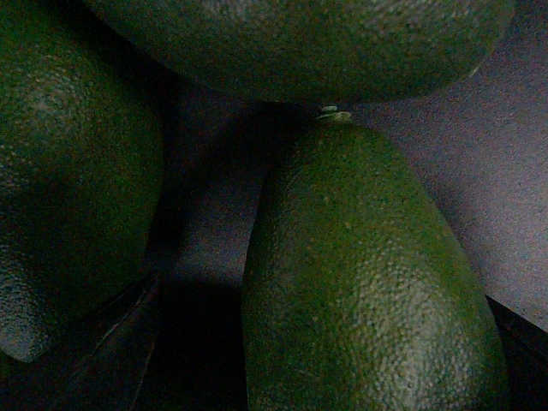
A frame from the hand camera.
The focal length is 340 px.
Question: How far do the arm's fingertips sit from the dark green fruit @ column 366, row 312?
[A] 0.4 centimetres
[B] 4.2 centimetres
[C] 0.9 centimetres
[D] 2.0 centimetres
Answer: [B]

